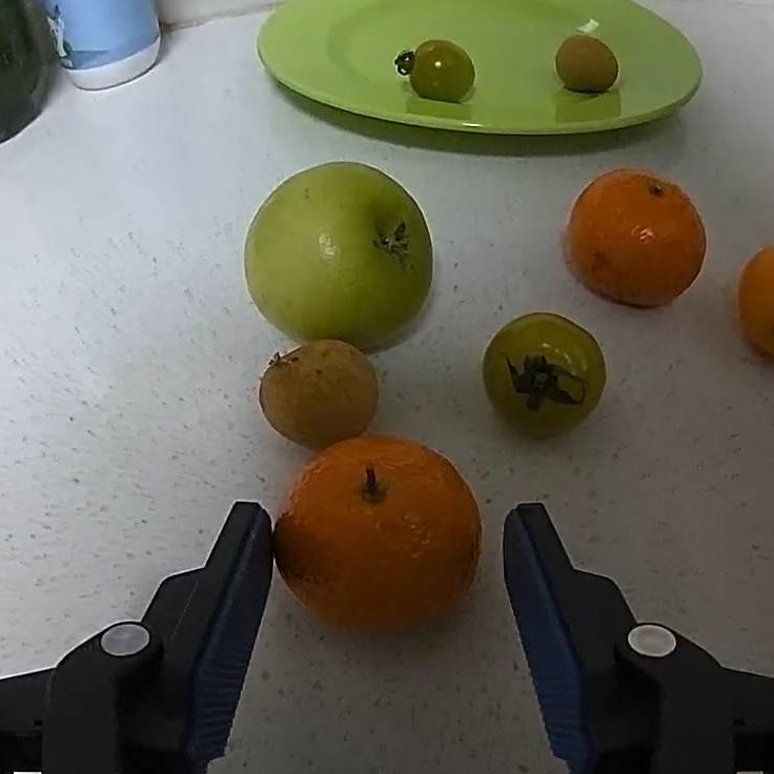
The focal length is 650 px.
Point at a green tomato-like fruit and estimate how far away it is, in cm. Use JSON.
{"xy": [543, 364], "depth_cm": 14.3}
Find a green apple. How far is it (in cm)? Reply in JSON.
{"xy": [339, 260], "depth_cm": 14.9}
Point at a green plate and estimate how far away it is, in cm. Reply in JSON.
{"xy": [332, 41], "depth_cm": 30.1}
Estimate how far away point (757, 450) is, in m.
0.15
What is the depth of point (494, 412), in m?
0.17
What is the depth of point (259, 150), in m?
0.25
